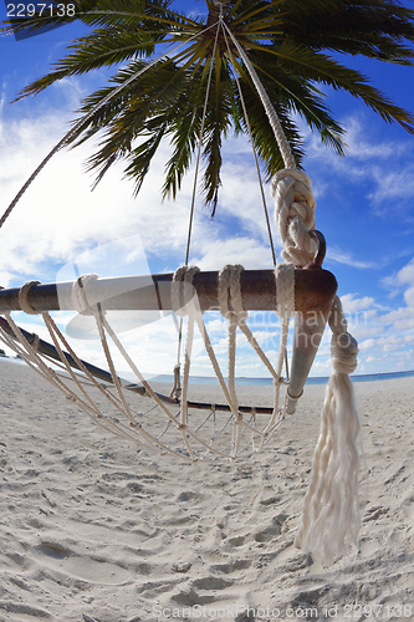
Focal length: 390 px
The width across the rope knot at (295, 214) works out to 2in.
Along the camera's viewing axis, the rope knot at (295, 214) is 21in out.
Judging from the image, the rope knot at (295, 214) is about 5in long.
The estimated length of the rope tassel is 14in.
